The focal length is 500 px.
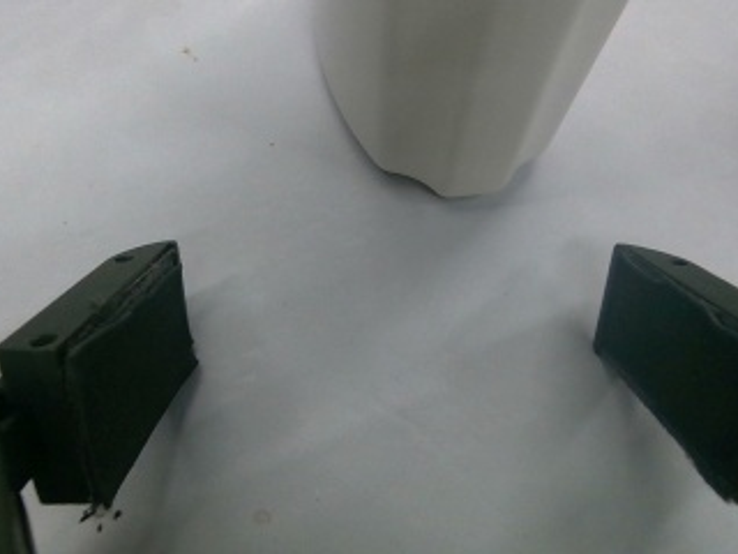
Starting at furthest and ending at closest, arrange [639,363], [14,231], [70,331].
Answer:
[14,231] > [639,363] > [70,331]

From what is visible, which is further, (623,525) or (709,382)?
(623,525)

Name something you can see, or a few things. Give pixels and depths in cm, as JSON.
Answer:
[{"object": "white bottle", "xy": [467, 88], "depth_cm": 8.6}, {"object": "pale sheet", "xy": [47, 139], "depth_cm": 11.9}]

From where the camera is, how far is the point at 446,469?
0.312 ft

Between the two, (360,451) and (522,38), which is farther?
(360,451)

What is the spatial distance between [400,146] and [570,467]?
7.3 centimetres

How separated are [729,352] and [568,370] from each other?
4.0 centimetres

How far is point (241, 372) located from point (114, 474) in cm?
3.4

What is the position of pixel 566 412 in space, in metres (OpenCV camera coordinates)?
(0.039, 0.027, 0.100)

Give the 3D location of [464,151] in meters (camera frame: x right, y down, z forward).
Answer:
(0.019, -0.025, 0.101)

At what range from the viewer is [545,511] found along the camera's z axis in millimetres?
93

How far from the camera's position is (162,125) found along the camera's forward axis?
122 mm

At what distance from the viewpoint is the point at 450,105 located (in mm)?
90

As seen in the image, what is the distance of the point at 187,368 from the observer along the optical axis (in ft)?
0.323

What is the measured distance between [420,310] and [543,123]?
47mm

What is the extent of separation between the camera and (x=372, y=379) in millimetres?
101

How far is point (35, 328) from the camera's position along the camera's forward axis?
6.2 cm

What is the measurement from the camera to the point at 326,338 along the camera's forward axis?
4.07 inches
